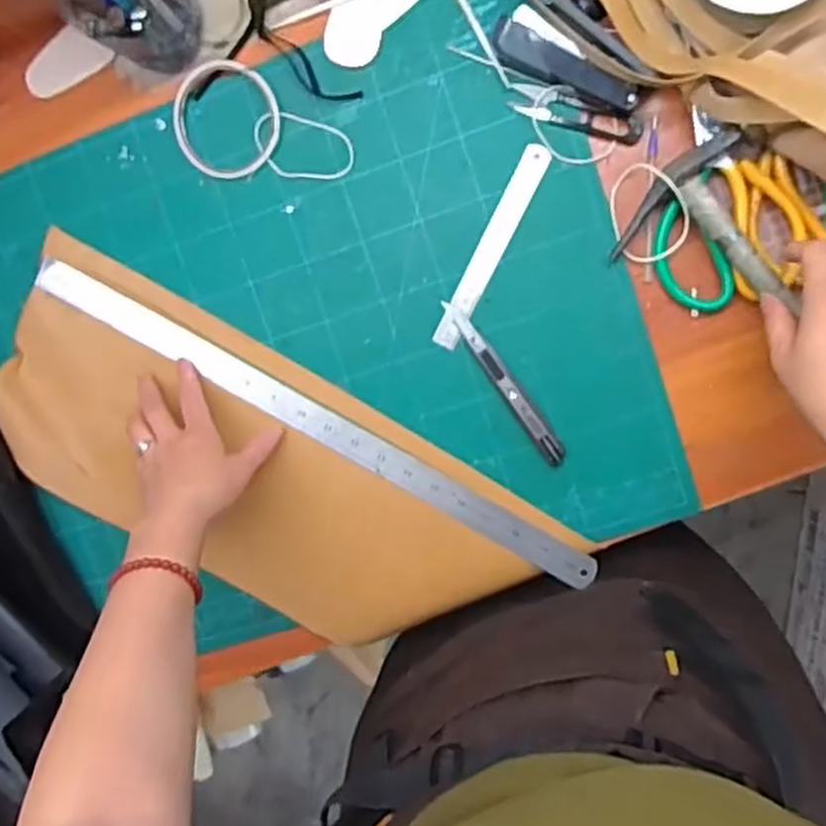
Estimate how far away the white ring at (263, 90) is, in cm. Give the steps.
Opposite edges: (226, 59), (226, 181)
Actual span across the view ~ 9.7 cm
Apparent span = 181 - 59 = 122 px
Focal length ~ 790 px
Distance from the camera = focal length * actual span / apparent span = 790 * 9.7 / 122 = 62.8 cm
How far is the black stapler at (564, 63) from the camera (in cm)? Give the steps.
Opposite edges: (493, 33), (634, 110)
Actual span across the view ~ 12.0 cm
Apparent span = sqrt((634 - 493)**2 + (110 - 33)**2) = 161 px
Distance from the camera = focal length * actual span / apparent span = 790 * 12.0 / 161 = 58.9 cm
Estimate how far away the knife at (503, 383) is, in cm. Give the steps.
Opposite edges: (444, 301), (561, 464)
Actual span across the view ~ 16.1 cm
Apparent span = sqrt((561 - 444)**2 + (464 - 301)**2) = 201 px
Distance from the camera = focal length * actual span / apparent span = 790 * 16.1 / 201 = 63.3 cm
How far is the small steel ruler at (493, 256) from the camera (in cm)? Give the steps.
Opposite edges: (544, 146), (439, 345)
Actual span across the view ~ 17.8 cm
Apparent span = sqrt((544 - 439)**2 + (345 - 146)**2) = 225 px
Distance from the camera = focal length * actual span / apparent span = 790 * 17.8 / 225 = 62.5 cm
